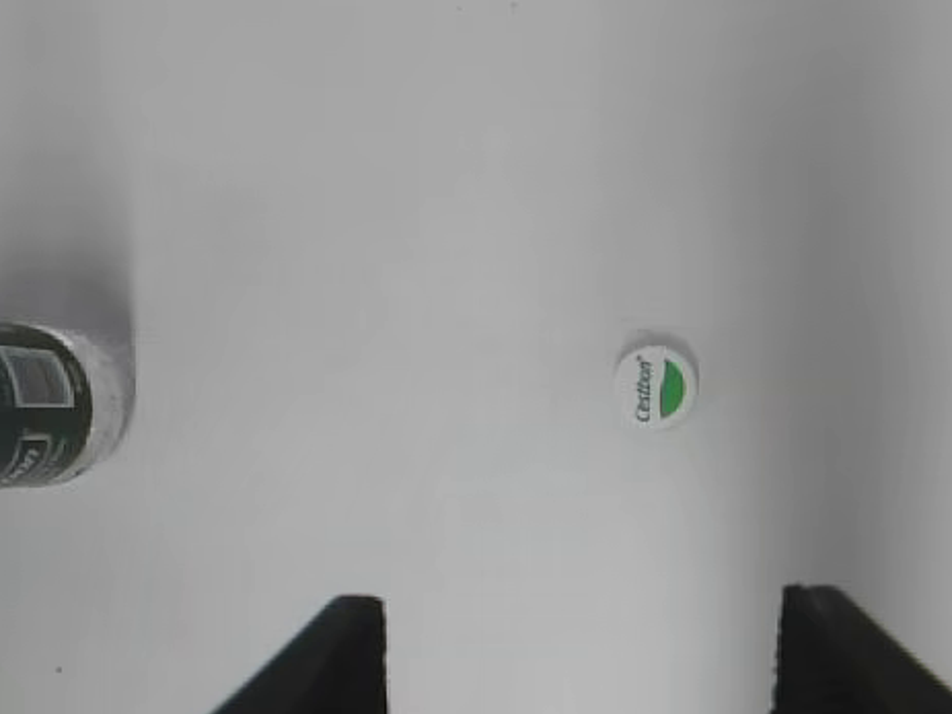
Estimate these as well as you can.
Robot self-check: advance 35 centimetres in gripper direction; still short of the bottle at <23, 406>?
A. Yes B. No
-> B
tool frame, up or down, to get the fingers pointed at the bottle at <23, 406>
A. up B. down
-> B
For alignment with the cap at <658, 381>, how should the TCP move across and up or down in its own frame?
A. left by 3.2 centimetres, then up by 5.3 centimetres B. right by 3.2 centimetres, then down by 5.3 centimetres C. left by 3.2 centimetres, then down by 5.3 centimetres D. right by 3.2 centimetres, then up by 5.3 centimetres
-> B
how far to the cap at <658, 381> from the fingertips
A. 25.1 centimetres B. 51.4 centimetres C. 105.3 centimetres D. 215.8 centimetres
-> A
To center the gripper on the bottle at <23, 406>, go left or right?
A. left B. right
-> A
